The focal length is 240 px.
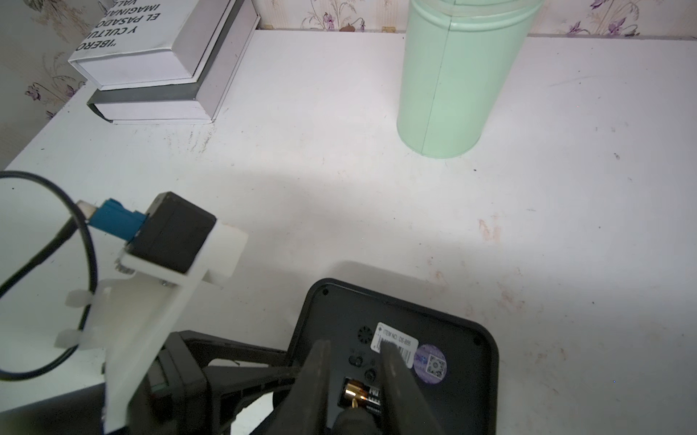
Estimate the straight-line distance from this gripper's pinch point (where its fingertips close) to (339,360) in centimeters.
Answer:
10.3

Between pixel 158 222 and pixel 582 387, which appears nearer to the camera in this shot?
pixel 158 222

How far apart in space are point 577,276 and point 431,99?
20.5cm

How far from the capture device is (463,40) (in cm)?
18.1

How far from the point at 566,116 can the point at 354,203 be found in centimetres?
28.8

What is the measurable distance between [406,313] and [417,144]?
7.24 inches

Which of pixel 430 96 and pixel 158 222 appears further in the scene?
pixel 430 96

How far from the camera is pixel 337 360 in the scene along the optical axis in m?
0.184

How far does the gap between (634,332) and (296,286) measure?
0.295 meters

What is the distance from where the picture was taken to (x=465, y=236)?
25.1cm

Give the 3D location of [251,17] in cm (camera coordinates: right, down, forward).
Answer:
(-18.4, -34.3, 45.0)

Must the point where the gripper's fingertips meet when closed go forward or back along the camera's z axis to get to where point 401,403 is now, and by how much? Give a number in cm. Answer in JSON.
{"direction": "back", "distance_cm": 3.1}

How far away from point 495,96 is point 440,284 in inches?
7.08

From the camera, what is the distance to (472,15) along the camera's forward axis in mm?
168

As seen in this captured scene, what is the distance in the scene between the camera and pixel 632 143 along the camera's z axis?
11.08 inches

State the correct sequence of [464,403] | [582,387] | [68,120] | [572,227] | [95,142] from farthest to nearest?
[68,120], [95,142], [572,227], [582,387], [464,403]

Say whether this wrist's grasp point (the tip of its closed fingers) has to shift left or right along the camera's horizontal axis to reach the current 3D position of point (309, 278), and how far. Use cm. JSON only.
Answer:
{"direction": "left", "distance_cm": 4.3}

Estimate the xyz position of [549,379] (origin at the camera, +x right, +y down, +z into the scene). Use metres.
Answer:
(0.158, 0.122, 0.195)

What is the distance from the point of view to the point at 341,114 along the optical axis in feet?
1.127

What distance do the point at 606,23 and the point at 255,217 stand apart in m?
0.599

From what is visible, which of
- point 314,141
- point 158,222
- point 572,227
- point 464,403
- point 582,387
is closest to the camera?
point 158,222

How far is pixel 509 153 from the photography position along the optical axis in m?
0.290

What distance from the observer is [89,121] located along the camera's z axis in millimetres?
388

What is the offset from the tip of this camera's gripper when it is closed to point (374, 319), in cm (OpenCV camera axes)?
(1.8, 2.5, 9.7)

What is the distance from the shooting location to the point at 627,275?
0.729 feet

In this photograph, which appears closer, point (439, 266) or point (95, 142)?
point (439, 266)

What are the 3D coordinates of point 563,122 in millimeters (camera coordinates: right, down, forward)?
(264, -108, 303)
